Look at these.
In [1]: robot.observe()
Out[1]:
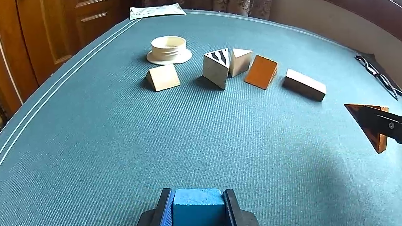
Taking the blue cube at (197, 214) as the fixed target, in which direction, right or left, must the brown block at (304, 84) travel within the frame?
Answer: left
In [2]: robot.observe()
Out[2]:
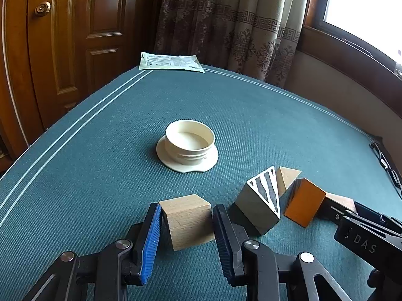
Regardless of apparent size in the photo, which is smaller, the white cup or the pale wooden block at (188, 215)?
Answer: pale wooden block
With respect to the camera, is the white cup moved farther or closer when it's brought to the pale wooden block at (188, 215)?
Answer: closer
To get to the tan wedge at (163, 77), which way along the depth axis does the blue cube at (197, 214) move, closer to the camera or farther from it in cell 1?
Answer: farther
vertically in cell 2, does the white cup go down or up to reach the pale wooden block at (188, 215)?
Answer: down
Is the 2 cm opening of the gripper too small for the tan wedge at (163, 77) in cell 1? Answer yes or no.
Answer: yes
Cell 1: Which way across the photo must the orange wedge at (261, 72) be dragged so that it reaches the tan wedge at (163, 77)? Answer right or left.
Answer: left
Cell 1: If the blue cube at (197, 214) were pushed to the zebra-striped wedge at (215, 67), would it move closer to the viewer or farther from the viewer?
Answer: farther
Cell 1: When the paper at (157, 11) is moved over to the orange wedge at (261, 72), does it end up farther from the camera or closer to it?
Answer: closer
